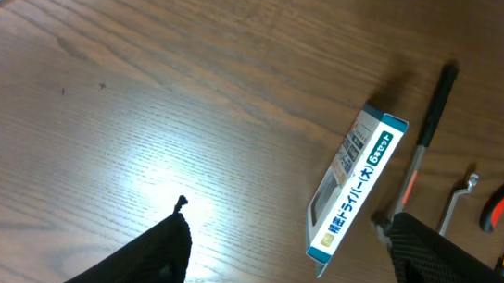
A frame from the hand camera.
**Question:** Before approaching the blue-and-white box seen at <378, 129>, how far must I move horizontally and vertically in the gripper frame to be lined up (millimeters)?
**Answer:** Right: 67 mm, then down: 25 mm

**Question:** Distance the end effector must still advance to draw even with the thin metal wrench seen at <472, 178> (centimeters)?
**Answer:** 18.9 cm

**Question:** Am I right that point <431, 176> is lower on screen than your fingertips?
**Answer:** No

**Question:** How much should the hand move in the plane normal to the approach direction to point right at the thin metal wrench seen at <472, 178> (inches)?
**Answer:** Right: 7.5 in, then down: 4.1 in

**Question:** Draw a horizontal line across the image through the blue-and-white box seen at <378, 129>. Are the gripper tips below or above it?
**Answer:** Below

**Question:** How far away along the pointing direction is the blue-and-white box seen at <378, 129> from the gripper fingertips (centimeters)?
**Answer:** 13.4 cm

